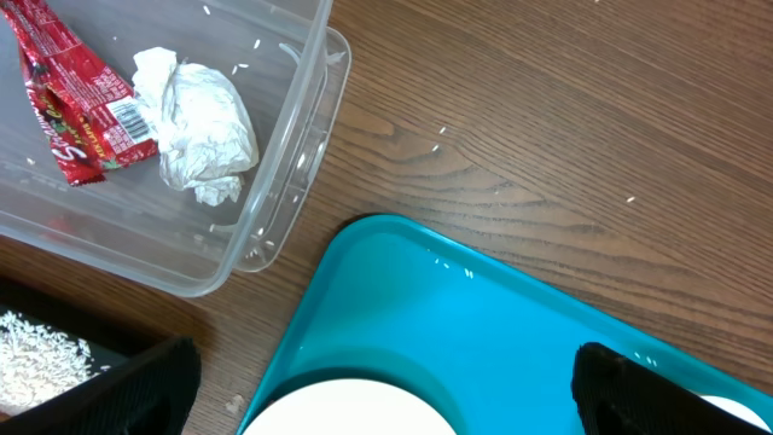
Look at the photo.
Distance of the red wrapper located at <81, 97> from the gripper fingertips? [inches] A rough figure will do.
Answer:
10 in
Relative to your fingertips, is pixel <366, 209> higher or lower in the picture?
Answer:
higher
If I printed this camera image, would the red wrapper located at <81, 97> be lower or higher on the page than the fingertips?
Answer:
higher
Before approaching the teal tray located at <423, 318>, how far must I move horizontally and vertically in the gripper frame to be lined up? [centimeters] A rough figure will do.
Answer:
right: 3 cm / down: 13 cm
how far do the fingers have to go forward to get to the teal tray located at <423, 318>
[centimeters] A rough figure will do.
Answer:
17 cm
